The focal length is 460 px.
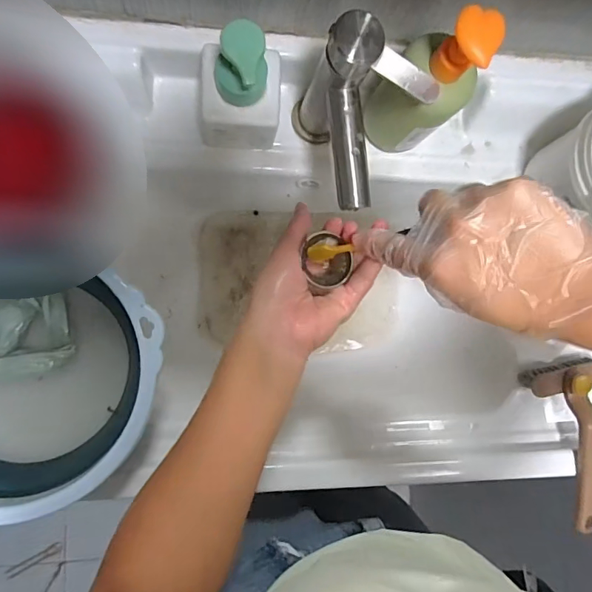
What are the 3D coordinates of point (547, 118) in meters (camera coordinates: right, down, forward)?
(0.286, -0.202, 0.527)

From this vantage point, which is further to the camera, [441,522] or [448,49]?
[441,522]

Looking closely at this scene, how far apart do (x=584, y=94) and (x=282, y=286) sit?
42.9 centimetres

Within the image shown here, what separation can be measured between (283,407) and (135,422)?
150 mm

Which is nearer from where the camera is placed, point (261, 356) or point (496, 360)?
point (261, 356)

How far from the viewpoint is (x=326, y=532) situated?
0.455 meters

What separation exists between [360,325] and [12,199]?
0.434 meters

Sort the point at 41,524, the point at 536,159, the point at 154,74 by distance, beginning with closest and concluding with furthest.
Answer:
1. the point at 154,74
2. the point at 536,159
3. the point at 41,524

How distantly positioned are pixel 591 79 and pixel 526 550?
601mm

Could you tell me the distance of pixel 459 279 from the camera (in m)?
0.249

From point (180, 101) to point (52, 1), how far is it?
0.463 ft

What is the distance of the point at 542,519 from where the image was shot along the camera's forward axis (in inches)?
24.67

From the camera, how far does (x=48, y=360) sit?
428 millimetres

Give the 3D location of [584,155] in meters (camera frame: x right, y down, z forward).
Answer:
(0.273, -0.133, 0.438)

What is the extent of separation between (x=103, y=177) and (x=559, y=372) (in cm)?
53.5

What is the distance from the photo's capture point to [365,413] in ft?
1.912

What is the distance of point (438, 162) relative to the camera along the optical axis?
54.2 centimetres

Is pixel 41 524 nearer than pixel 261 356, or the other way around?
pixel 261 356

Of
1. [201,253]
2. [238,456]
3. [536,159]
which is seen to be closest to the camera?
[238,456]

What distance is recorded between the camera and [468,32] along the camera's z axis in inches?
13.44

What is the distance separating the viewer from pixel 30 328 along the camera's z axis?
1.434 feet

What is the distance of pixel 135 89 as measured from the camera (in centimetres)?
47.2

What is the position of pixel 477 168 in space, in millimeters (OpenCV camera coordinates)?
(214, -150, 545)
